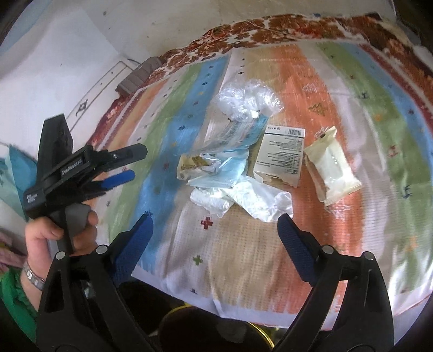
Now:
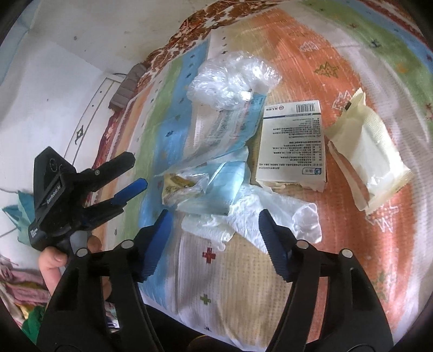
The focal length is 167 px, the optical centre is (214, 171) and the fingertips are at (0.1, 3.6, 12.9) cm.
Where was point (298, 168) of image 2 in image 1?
[282, 168]
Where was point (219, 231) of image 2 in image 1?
[222, 201]
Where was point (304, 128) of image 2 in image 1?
[291, 145]
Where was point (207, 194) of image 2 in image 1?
[217, 174]
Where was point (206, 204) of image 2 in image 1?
[216, 181]
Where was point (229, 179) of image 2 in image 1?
[234, 166]
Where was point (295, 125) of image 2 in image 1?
[285, 142]
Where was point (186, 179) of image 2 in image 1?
[204, 161]
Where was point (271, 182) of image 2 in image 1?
[263, 173]
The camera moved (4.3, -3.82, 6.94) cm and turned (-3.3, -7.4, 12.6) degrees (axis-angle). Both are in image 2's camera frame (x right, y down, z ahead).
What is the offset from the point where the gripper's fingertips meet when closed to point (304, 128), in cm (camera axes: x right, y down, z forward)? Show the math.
In image 1: (291, 145)
Lens distortion: large, but it has little effect on this depth
With the camera's turn undone = (291, 145) rotated by (3.3, 7.4, -12.6) degrees = (311, 113)
Parallax in y = 113 - 128 = -15 px
Pixels from centre = 113 - 171 = -58 px
Depth = (focal length × move down - pixels from centre × move ahead) / parallax = (167 × (-3.82) - (-58) × 6.94) / (-15) = (-637.94 - (-402.52)) / (-15) = -235.42 / (-15) = 15.7 cm
Right of the camera ≈ 9.7 cm
Down from the camera ≈ -4.6 cm
From the fingertips = (right, down, depth) - fingertips = (9.7, -4.6, 15.7) - (0.1, 3.6, 12.9) = (9.6, -8.2, 2.8) cm
Between the fingers? no
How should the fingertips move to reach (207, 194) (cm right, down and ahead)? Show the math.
In image 1: (217, 174)
Lens distortion: small
With the camera's turn undone = (217, 174) rotated by (3.3, 7.4, -12.6) degrees = (238, 161)
Parallax in y = 161 - 194 = -33 px
Pixels from centre = 161 - 171 = -10 px
Depth = (focal length × move down - pixels from centre × move ahead) / parallax = (167 × (-3.82) - (-10) × 6.94) / (-33) = (-637.94 - (-69.4)) / (-33) = -568.54 / (-33) = 17.2 cm
Right of the camera = (x - centre x) × depth / focal length = (207 - 214) × 17.2 / 167 = -0.7 cm
Down from the camera = (y - centre y) × depth / focal length = (194 - 171) × 17.2 / 167 = 2.4 cm
From the fingertips = (right, down, depth) - fingertips = (-0.7, 2.4, 17.2) - (0.1, 3.6, 12.9) = (-0.8, -1.2, 4.3) cm
Between the fingers? no
